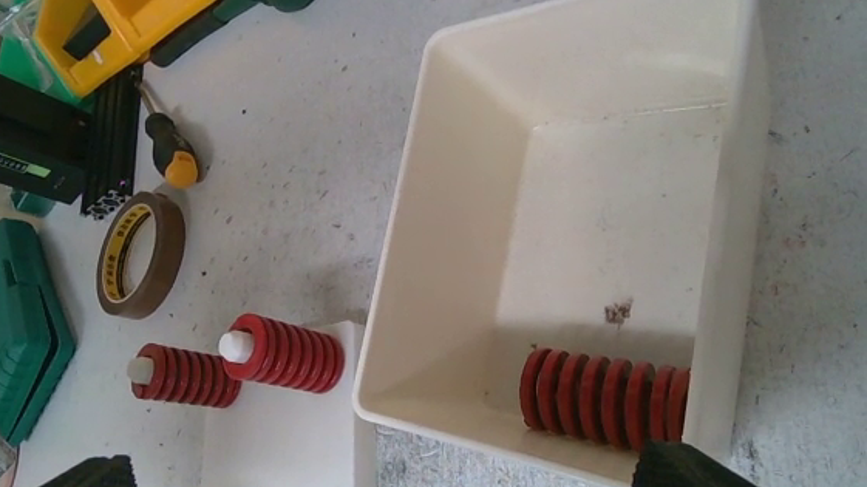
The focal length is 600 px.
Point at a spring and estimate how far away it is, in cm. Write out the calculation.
Location: (622, 402)
Endpoints: (596, 441), (608, 359)
Span in the image = √((608 - 596)² + (441 - 359)²) = 83 px
Physical span ≈ 2.7 cm
Distance = focal length · physical span / span in the image = 600 · 2.7 / 83 = 19.5 cm
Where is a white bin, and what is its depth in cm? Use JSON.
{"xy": [583, 155], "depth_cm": 24.8}
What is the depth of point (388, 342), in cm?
21.6
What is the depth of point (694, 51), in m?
0.20
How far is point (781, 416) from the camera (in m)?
0.18
